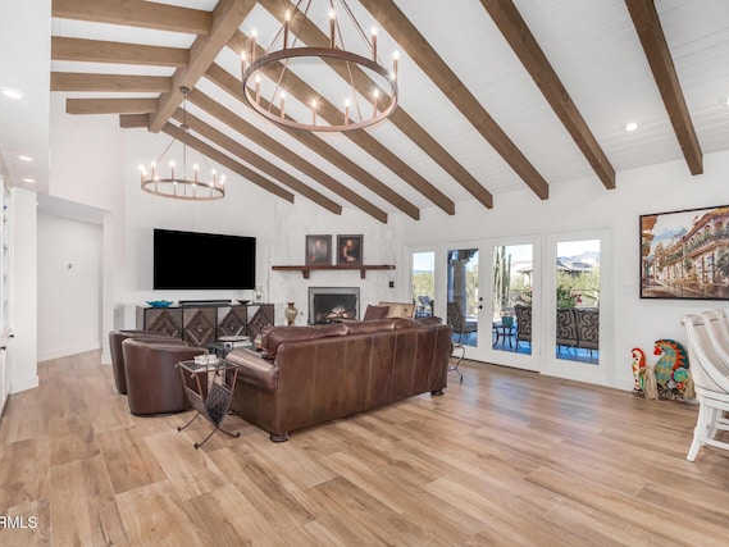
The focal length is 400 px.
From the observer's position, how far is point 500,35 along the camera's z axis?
3.51 meters

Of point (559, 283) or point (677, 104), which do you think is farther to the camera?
point (559, 283)

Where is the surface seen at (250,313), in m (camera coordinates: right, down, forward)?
(-2.05, 0.71, 7.16)

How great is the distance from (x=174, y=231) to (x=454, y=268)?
15.7ft

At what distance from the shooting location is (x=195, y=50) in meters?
3.99

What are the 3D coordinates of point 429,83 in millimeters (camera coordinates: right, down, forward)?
(688, -2006, 4266)

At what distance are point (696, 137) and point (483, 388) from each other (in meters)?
3.49

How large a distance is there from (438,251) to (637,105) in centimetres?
372

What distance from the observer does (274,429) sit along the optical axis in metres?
3.12

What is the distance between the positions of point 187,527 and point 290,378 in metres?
1.21

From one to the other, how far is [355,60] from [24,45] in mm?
1634

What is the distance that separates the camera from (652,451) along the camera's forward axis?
122 inches

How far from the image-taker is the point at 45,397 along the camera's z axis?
422cm

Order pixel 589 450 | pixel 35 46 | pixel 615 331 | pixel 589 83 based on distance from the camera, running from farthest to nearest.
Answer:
pixel 615 331 > pixel 589 83 > pixel 589 450 > pixel 35 46

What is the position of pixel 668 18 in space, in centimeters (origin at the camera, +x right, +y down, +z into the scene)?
(228, -192, 307)

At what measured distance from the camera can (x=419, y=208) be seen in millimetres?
7528

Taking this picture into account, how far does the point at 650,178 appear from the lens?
484 centimetres

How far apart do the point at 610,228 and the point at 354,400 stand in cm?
397

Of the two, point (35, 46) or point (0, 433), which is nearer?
point (35, 46)

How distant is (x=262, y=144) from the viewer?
6015mm

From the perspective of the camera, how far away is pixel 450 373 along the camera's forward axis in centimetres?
571

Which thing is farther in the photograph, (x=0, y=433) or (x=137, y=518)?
(x=0, y=433)

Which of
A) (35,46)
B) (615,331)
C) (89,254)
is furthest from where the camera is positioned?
(89,254)
